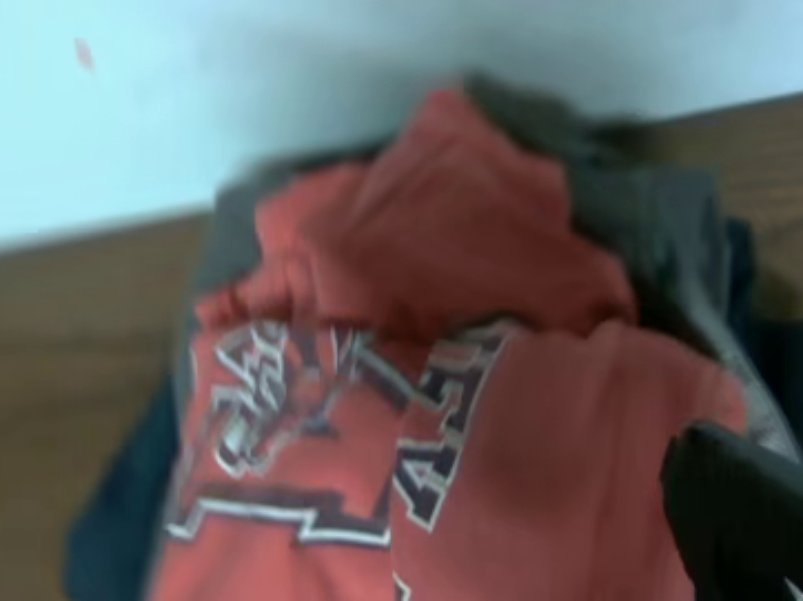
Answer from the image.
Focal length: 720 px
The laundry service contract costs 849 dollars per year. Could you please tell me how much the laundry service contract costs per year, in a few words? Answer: 849 dollars per year
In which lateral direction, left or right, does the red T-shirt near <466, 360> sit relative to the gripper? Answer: Right
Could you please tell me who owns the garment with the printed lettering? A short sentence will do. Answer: I'm sorry, but the photo doesn't show who owns it.
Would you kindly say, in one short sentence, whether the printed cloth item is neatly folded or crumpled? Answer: It is crumpled.
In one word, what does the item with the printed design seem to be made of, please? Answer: Fabric
